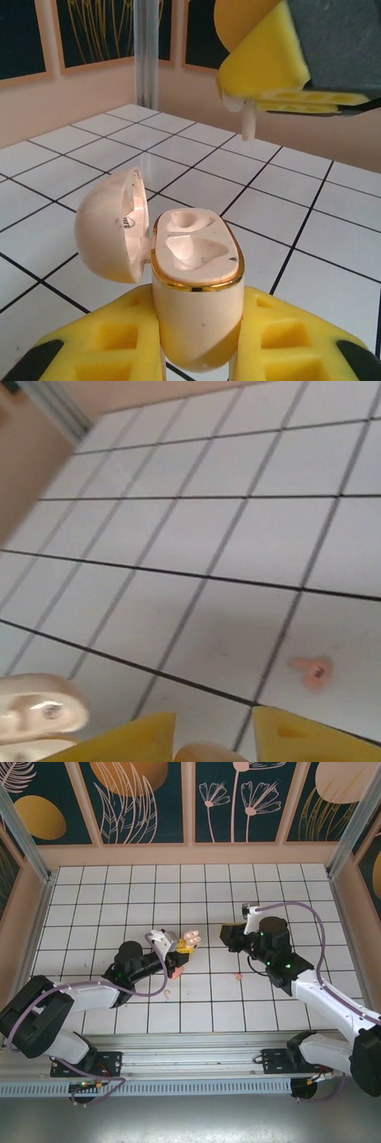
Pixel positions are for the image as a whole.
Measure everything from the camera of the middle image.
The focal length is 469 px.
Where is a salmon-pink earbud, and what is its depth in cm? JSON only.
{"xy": [310, 671], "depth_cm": 31.9}
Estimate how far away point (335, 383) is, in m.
0.523
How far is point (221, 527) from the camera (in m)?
0.475
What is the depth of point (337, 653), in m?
0.329
